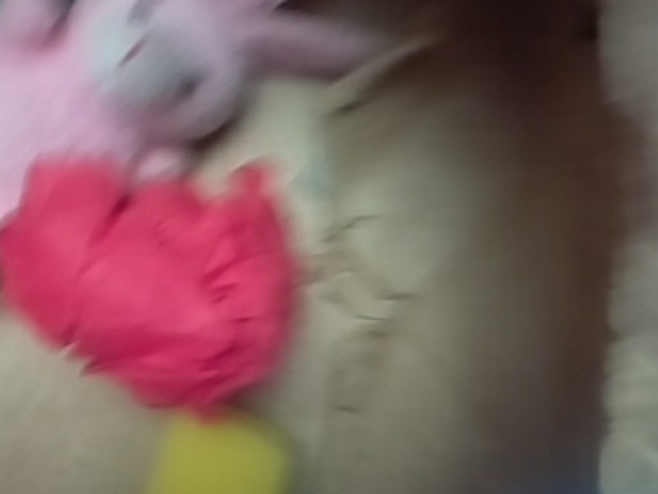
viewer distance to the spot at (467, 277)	0.157 metres
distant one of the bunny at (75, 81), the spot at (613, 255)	the spot at (613, 255)
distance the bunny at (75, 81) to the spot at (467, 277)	0.094 metres
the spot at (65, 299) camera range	0.103 metres
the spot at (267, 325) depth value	0.111 metres
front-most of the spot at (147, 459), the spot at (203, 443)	the spot at (203, 443)
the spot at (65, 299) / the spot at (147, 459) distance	0.057 metres
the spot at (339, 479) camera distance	0.149 metres
